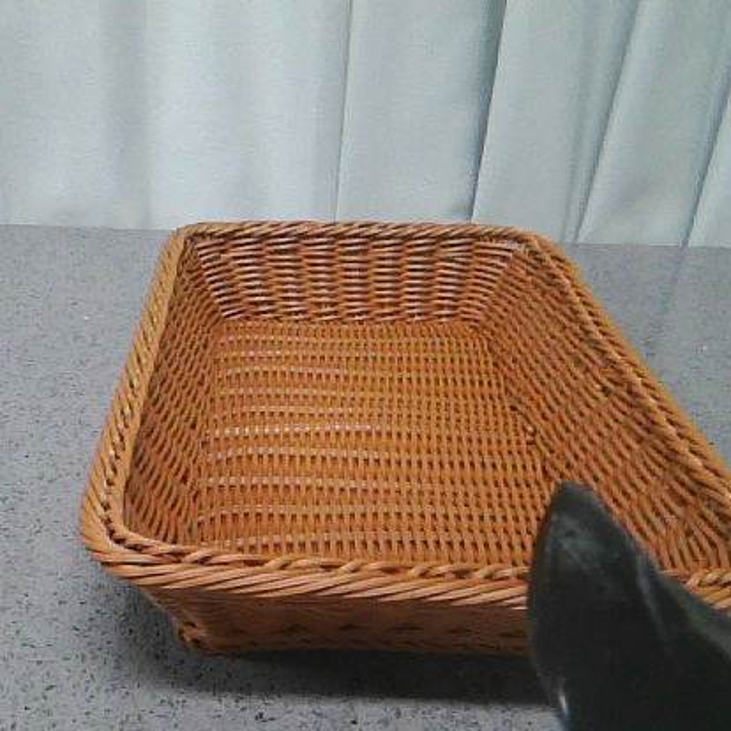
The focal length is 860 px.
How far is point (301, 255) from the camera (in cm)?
55.9
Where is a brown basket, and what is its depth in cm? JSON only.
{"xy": [414, 424], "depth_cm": 46.0}
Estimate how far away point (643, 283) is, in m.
0.67
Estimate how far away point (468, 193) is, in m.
0.73
